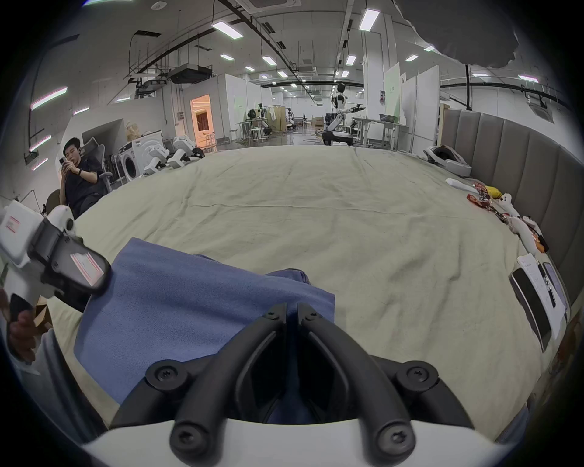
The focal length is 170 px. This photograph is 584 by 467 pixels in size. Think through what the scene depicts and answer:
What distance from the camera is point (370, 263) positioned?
0.181m

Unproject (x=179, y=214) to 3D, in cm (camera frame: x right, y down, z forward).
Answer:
(-21.7, -3.7, 29.0)

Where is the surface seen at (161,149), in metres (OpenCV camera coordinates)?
(-0.812, -0.527, 0.790)

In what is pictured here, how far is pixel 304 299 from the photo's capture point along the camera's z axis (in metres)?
0.120

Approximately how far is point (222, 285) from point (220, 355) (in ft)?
0.249

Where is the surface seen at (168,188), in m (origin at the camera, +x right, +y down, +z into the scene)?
(-0.384, -0.141, 0.441)

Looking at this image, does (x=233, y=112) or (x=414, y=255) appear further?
(x=233, y=112)

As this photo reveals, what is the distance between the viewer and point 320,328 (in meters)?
0.073

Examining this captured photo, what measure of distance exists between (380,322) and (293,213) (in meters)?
0.196

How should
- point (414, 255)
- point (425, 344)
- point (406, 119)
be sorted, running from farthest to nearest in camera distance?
point (406, 119) > point (414, 255) > point (425, 344)

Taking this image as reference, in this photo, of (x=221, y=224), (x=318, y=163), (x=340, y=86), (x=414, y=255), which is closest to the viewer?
(x=414, y=255)

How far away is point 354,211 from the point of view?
27.4 centimetres

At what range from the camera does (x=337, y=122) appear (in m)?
3.417

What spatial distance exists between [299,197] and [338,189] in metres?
0.091

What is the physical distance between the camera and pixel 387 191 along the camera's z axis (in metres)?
0.340

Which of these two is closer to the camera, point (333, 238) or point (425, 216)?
point (333, 238)

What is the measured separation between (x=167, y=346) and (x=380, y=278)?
0.208 metres

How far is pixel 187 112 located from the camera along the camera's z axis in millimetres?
5307

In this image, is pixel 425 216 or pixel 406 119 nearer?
pixel 425 216

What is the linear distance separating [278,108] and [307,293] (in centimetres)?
739.9

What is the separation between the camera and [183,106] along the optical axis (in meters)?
5.151

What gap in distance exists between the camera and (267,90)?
5.460 metres

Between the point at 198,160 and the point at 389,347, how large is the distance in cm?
108.0
